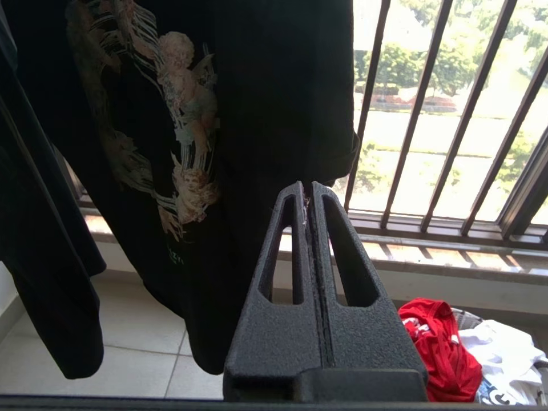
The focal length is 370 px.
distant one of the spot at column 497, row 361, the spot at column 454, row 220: the spot at column 454, row 220
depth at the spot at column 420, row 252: 1.2 metres
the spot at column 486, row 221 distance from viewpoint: 1.3 metres
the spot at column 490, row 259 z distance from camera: 1.2 metres
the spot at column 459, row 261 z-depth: 1.2 metres
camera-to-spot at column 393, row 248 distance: 1.3 metres
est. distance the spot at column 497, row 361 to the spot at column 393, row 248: 0.5 metres
